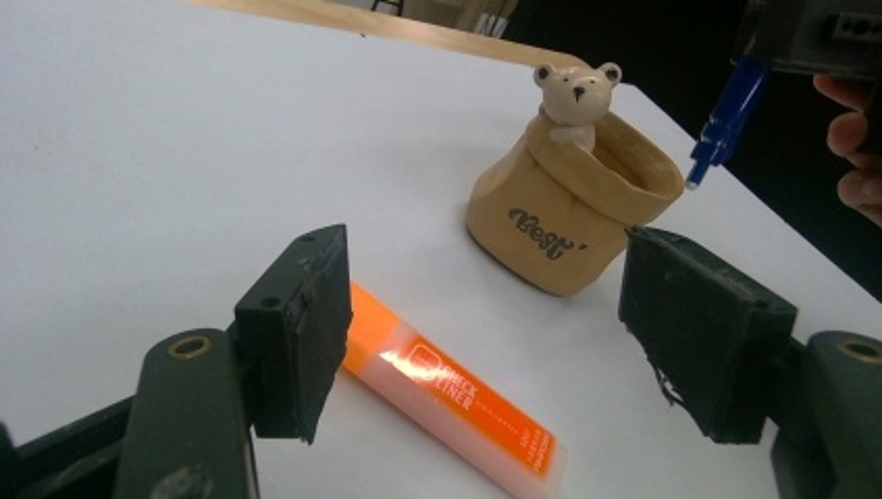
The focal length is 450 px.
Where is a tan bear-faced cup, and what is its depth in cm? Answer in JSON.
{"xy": [583, 181], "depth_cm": 19.6}
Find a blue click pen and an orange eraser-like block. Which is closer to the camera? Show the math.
Blue click pen: at (720, 132), depth ≈ 17.9 cm
Orange eraser-like block: at (464, 412), depth ≈ 15.7 cm
Depths: 15.7 < 17.9
Answer: orange eraser-like block
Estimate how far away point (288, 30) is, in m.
0.323
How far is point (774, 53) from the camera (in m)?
0.161
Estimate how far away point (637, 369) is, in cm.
23.2
